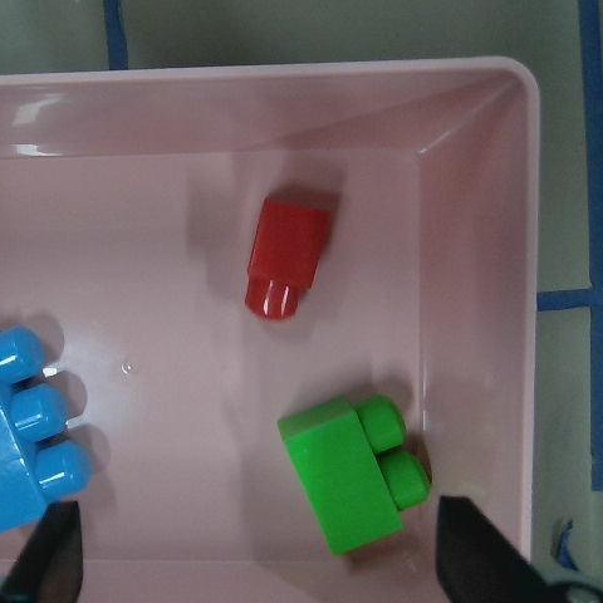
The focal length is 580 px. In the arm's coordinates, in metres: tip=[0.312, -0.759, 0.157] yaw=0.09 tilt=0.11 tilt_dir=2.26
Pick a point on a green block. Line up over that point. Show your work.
Green block: pixel (358, 480)
Where the gripper would land: (253, 409)
Gap right in the image: about 0.050 m
Gap up in the image: about -0.030 m
Image right, in the arm's axes = (cos(yaw), sin(yaw)) = (cos(0.09), sin(0.09)) = (0.996, 0.090)
Image up, in the arm's axes = (-sin(yaw), cos(yaw)) = (-0.090, 0.996)
Move = gap right * image right + gap up * image up = 0.050 * (0.996, 0.090) + (-0.030) * (-0.090, 0.996) = (0.053, -0.025) m
New position = tip + move = (0.312, -0.759) + (0.053, -0.025) = (0.365, -0.784) m
Distance to move = sqrt(0.053^2 + (-0.025)^2) = 0.059 m
Lined up to begin with (within 0.02 m)? 0.059 >= 0.02, so no
